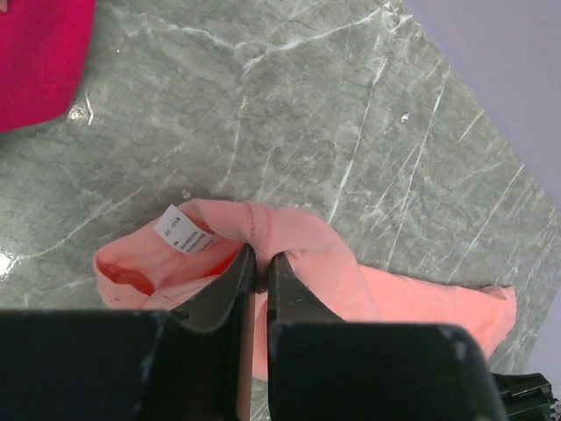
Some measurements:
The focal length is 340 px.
What is the distance between the camera and pixel column 427, row 301? Reply in plain English. The range from the camera to pixel column 427, row 301 is 45.1 centimetres.
What is the distance between the camera and pixel column 323, row 180? Reply in plain English. The range from the camera to pixel column 323, row 180 is 33.8 centimetres.
What is the distance between the camera and pixel column 328, row 60? Reply in plain English. The range from the camera to pixel column 328, row 60 is 31.5 centimetres.
What is the distance between the camera and pixel column 145, row 111? Reply in plain English. The range from the camera to pixel column 145, row 111 is 24.6 centimetres.
What is the distance between the camera and pixel column 148, row 153? Reply in plain English. The range from the camera to pixel column 148, row 153 is 25.3 centimetres.
